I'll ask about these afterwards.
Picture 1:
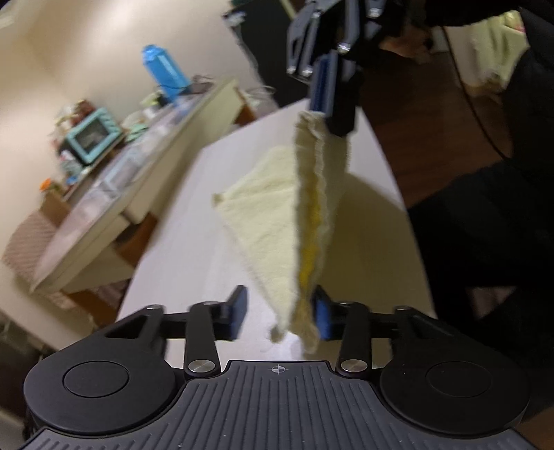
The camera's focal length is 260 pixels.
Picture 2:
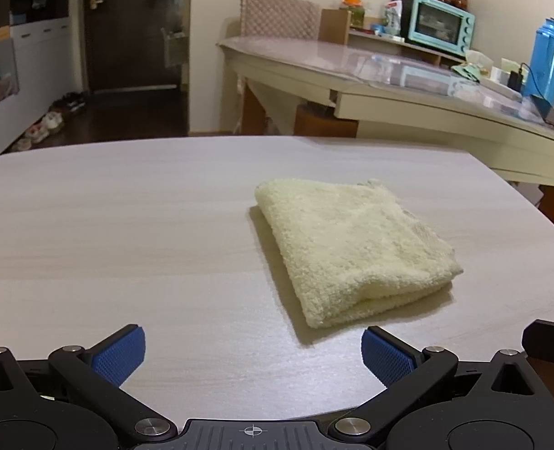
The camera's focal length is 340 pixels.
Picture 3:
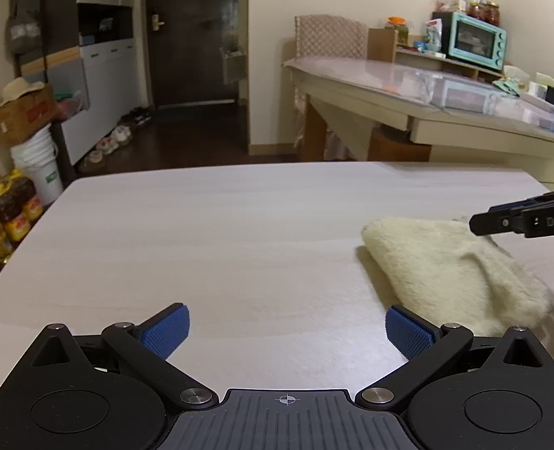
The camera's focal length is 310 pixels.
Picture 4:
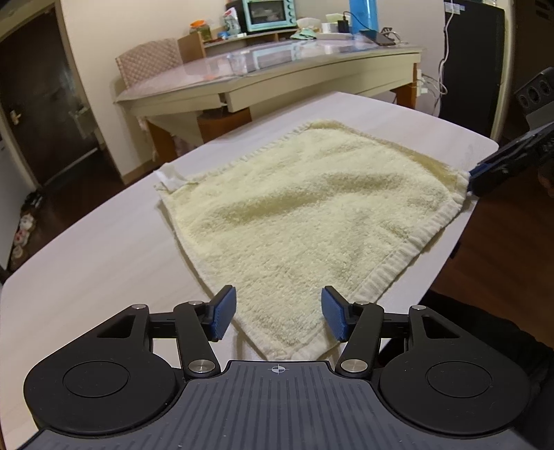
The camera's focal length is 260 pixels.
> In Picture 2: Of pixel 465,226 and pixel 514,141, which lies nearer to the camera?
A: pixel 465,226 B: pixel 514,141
A
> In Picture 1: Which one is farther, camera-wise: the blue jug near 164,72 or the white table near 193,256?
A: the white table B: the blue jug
B
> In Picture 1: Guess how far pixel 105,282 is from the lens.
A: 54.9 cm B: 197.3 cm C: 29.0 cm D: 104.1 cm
A
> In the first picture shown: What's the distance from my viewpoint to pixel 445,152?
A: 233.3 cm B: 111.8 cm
B
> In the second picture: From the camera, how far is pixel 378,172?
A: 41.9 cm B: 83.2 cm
A
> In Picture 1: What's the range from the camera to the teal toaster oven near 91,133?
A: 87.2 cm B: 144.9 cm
B
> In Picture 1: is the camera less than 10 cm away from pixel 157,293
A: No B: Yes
A
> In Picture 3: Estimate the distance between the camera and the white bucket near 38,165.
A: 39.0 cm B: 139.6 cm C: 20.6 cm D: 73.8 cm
B
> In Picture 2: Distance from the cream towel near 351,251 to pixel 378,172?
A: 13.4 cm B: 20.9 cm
B
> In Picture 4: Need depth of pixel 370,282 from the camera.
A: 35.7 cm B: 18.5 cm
B
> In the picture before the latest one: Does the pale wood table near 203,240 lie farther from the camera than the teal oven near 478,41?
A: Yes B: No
B
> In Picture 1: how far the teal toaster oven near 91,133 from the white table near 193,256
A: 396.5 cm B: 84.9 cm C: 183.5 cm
C
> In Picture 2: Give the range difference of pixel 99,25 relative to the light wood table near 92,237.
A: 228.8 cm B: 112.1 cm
A
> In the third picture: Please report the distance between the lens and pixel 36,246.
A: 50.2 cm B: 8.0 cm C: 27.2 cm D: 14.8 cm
C
